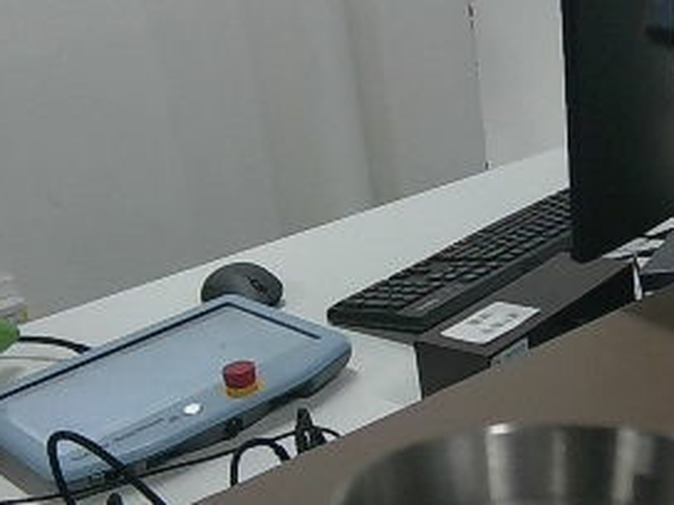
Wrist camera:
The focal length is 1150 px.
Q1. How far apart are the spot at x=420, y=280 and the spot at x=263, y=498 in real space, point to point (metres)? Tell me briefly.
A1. Just about 0.56 m.

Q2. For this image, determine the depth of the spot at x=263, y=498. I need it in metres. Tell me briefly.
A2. 0.68 m from the camera.

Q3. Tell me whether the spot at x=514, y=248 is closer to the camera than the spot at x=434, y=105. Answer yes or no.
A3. yes

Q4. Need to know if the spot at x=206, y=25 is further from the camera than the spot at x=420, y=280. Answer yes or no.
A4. yes

